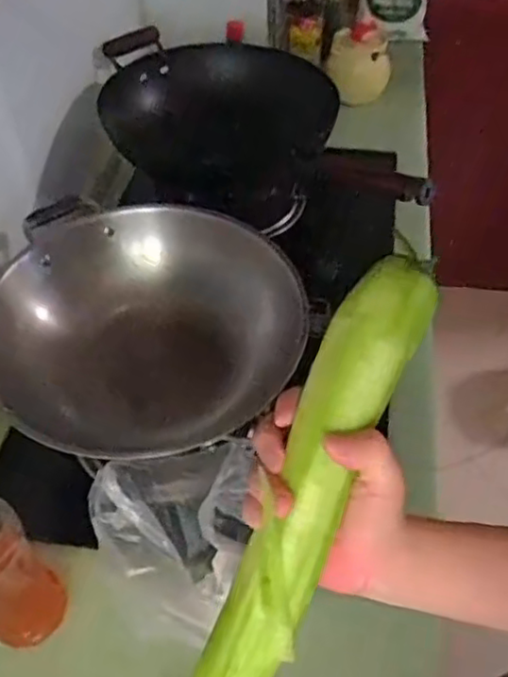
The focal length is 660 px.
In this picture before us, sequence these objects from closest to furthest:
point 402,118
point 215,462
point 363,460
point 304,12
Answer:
point 363,460 → point 215,462 → point 304,12 → point 402,118

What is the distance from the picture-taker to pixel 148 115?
1112 millimetres

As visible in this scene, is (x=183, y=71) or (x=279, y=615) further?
(x=183, y=71)

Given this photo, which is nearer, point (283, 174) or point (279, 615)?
point (279, 615)

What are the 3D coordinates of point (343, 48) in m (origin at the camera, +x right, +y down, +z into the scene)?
(0.177, -0.570, 1.291)

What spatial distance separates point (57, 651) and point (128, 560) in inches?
6.67

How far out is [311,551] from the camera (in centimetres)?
35.1

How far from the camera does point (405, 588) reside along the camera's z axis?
1.242 feet

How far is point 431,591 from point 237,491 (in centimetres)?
24.2

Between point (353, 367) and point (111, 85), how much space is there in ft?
2.935

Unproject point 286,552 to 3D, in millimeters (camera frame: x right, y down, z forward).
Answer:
(17, 112, 350)

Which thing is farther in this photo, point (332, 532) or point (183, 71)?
point (183, 71)

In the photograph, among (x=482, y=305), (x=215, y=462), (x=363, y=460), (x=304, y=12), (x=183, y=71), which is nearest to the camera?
(x=363, y=460)

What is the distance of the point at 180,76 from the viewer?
107.5 cm

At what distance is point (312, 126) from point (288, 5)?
0.788 ft

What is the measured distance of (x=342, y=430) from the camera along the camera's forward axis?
354mm

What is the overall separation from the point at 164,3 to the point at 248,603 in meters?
1.164

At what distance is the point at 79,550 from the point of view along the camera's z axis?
0.694 metres

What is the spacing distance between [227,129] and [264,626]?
3.016ft

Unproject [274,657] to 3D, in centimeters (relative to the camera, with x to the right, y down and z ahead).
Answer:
(1.1, 16.7, 35.0)

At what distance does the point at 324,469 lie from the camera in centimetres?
35.1

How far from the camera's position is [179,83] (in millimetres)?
1082

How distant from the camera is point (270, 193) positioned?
114.6 centimetres
